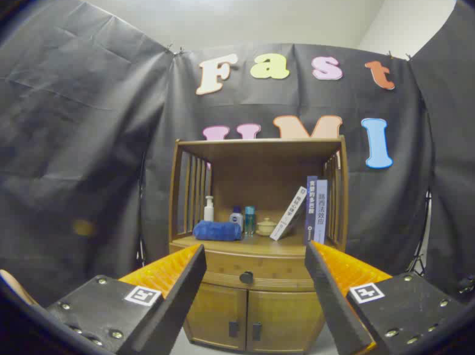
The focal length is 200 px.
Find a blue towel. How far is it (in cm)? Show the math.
Pixel: (208, 230)
Edges: (193, 229), (241, 231)
Apparent span = √((241 - 193)² + (231 - 229)²) = 48 px
Actual span ≈ 16.8 cm
Distance = focal length · actual span / apparent span = 200 · 16.8 / 48 = 70.0 cm
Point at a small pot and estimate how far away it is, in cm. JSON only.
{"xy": [265, 227], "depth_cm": 76.9}
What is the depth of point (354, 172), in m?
0.909
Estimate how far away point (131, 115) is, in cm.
83.2
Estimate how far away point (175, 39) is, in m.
1.242
